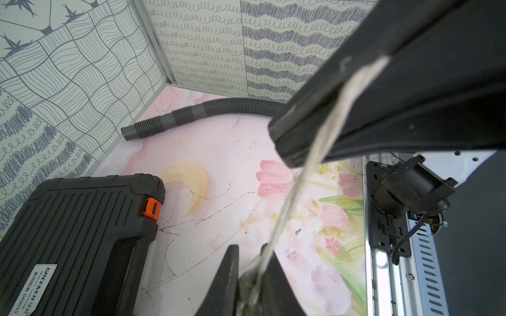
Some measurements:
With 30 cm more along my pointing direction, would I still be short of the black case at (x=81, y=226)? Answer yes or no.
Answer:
No.
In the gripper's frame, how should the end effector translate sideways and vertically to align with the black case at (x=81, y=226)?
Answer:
Left: 327 mm / down: 187 mm.
